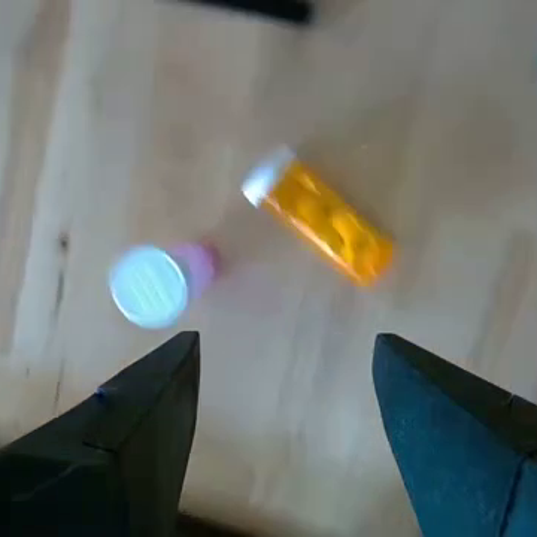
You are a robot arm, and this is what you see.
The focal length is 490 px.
What's the sideways direction that gets the gripper in line with the white cap seen at (x=148, y=281)? -> left
Which horizontal direction does the white cap seen at (x=148, y=281) take toward the small orange white-capped medicine bottle in this image, right or left? -> right
Which vertical direction in image space decreases the gripper's distance from the small orange white-capped medicine bottle? -> up
To put the white cap seen at (x=148, y=281) at the small orange white-capped medicine bottle, which way in the frame must it move? Answer with up or down. -> up
